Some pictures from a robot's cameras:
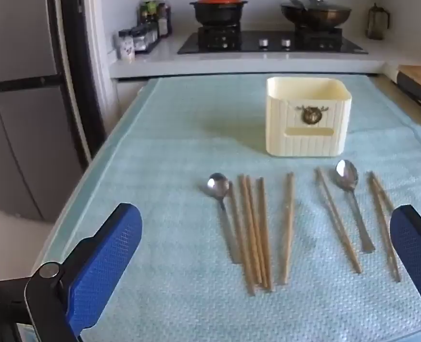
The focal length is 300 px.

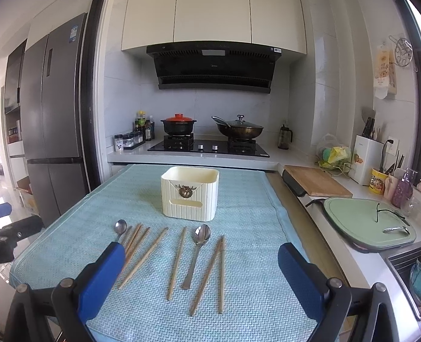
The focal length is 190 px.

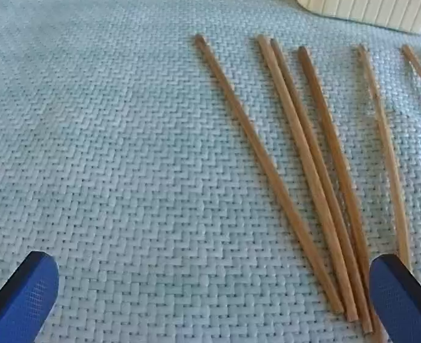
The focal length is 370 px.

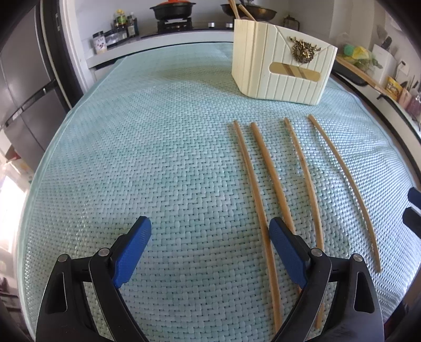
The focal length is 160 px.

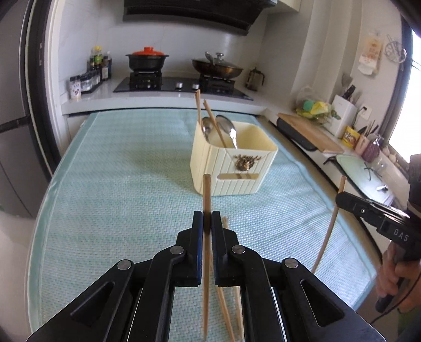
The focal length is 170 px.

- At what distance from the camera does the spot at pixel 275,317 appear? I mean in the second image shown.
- 24.0 cm
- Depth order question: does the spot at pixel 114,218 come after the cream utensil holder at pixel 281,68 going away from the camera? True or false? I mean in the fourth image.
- False
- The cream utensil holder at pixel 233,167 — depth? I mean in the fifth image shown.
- 32.4 cm
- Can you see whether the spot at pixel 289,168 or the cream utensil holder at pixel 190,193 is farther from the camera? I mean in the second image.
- The spot at pixel 289,168
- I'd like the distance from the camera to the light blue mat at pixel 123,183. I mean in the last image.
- 34.1 cm
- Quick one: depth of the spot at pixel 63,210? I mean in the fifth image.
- 24.4 cm
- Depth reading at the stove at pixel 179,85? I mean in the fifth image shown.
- 76.8 cm
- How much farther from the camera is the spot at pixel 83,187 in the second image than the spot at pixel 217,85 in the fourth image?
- 79.2 cm
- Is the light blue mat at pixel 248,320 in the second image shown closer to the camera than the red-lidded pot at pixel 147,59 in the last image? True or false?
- True
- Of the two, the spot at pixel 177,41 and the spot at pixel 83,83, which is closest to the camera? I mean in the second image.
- The spot at pixel 83,83
